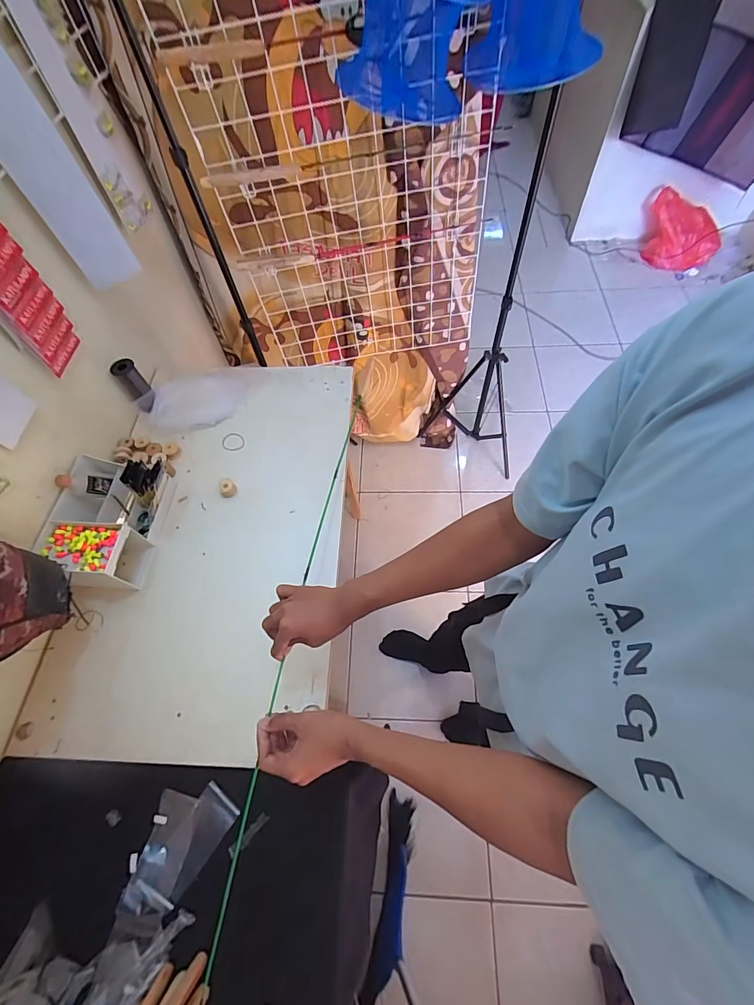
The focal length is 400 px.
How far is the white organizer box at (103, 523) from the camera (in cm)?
75.8
